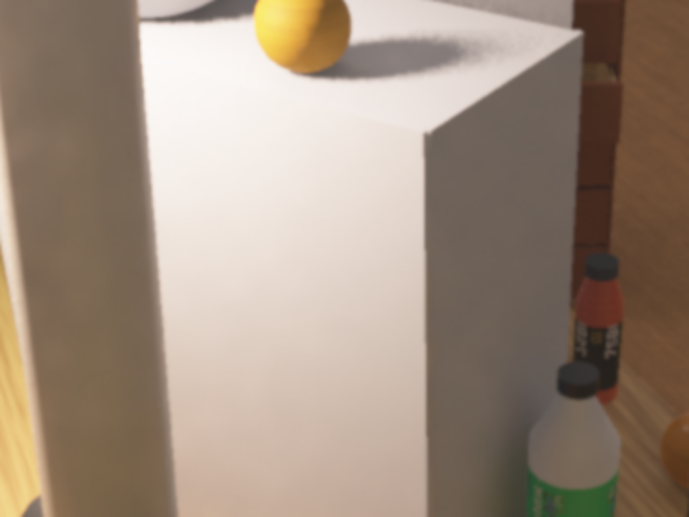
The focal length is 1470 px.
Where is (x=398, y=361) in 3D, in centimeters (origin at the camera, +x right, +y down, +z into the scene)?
(3.5, 6.6, 95.0)

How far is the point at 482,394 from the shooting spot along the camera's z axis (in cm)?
101.4

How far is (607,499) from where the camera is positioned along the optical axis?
105.0 centimetres

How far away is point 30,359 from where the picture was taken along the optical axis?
0.76 m

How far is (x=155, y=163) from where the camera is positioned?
3.298 ft

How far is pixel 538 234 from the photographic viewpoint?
3.358 ft

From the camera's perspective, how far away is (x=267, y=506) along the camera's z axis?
3.584 feet

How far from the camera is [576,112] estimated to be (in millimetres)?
1024

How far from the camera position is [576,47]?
1.00 meters

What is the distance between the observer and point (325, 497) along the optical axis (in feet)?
3.44

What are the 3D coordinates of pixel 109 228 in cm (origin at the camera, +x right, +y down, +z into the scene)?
(-11.2, -1.4, 72.0)

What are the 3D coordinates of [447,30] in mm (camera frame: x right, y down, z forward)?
(70, -155, 1008)
